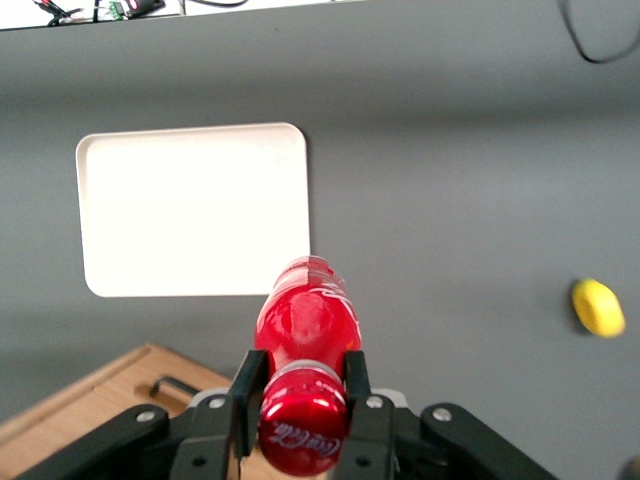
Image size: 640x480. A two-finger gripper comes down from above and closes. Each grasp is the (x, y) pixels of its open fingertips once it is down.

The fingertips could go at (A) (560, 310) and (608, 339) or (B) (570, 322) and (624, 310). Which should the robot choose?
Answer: B

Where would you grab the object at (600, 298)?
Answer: [[571, 319], [622, 306]]

